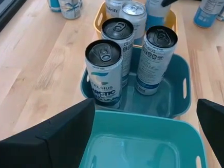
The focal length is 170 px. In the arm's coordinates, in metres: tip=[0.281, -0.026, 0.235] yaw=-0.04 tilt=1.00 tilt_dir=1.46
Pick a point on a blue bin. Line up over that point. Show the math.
Blue bin: at (186, 91)
Going straight down, the gripper lands at: (126, 167)
Error right in the picture: about 0.111 m
Error up in the picture: about 0.125 m
Picture right, in the arm's axes = (cos(yaw), sin(yaw)) = (cos(-0.04), sin(-0.04)) = (0.999, -0.040)
Picture up, in the arm's axes = (-sin(yaw), cos(yaw)) = (0.040, 0.999)
Move = error right * picture right + error up * picture up = 0.111 * (0.999, -0.040) + 0.125 * (0.040, 0.999) = (0.116, 0.120) m
New position = tip + move = (0.281, -0.026) + (0.116, 0.120) = (0.397, 0.094) m
Length of the move = sqrt(0.116^2 + 0.120^2) = 0.167 m
Lined up to begin with (within 0.02 m)? 0.167 >= 0.02, so no
